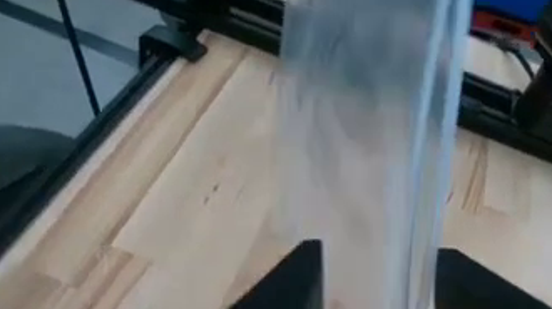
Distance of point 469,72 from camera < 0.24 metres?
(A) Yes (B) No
(B) No
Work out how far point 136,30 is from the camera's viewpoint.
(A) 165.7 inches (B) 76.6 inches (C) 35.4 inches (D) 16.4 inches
(B) 76.6 inches
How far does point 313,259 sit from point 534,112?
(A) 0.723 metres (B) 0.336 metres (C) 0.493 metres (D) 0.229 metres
(C) 0.493 metres
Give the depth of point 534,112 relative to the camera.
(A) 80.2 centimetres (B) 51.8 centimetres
(B) 51.8 centimetres
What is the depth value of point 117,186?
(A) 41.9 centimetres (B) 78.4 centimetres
(A) 41.9 centimetres
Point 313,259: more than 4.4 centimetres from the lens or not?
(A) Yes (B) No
(A) Yes
